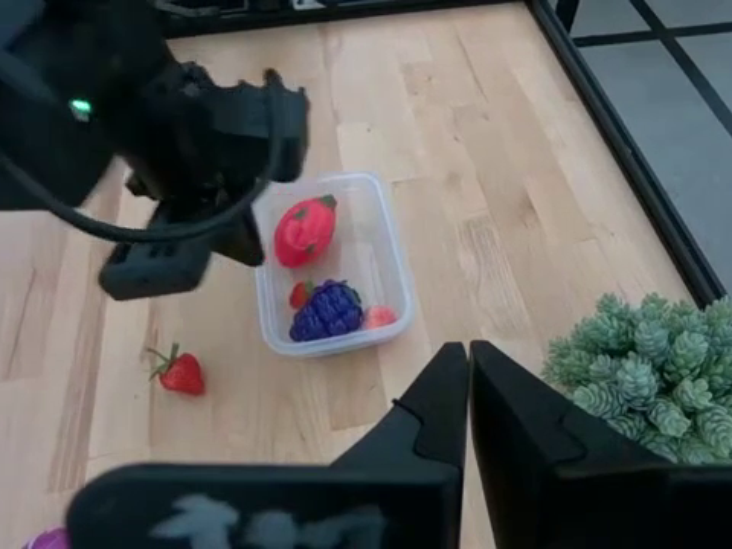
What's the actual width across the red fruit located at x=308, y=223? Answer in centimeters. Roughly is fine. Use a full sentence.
The width of the red fruit located at x=308, y=223 is 5 cm.
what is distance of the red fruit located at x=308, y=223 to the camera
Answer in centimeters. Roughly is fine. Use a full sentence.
The red fruit located at x=308, y=223 lies at roughly 44 cm from the camera.
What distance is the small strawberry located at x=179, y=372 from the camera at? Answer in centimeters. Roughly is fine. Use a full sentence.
In camera coordinates, the small strawberry located at x=179, y=372 has a depth of 39 cm.
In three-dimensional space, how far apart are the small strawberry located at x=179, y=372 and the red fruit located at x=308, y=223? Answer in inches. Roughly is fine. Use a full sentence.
The small strawberry located at x=179, y=372 and the red fruit located at x=308, y=223 are 6 in apart.
